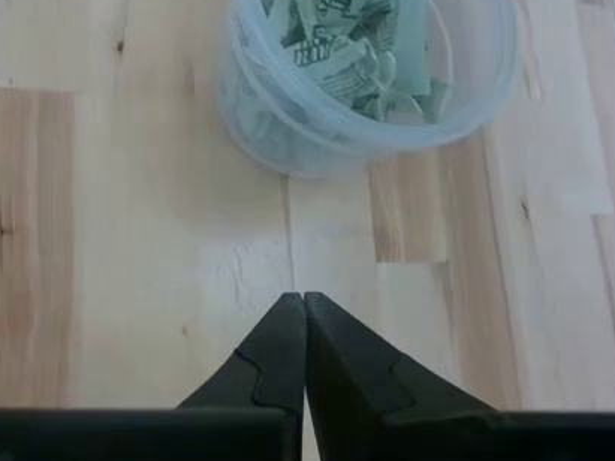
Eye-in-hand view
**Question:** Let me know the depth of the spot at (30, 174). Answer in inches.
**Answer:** 7.2 inches

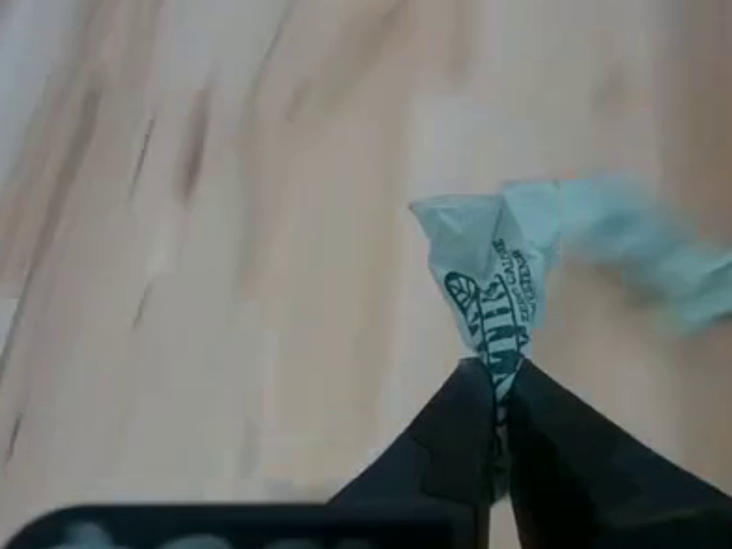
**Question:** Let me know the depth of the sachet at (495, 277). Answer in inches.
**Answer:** 3.9 inches

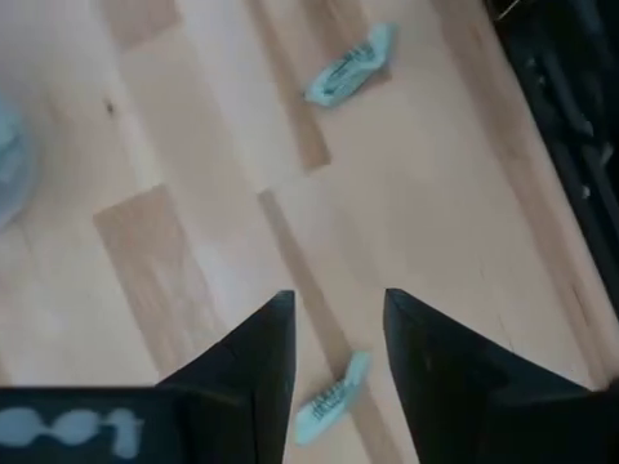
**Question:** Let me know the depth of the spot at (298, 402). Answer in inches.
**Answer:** 8.7 inches

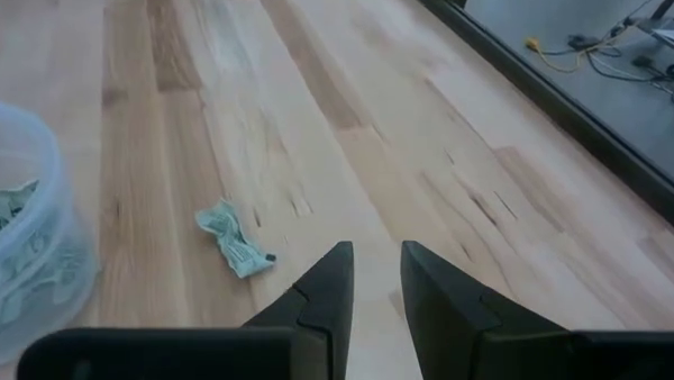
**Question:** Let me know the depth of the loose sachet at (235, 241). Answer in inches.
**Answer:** 8.8 inches

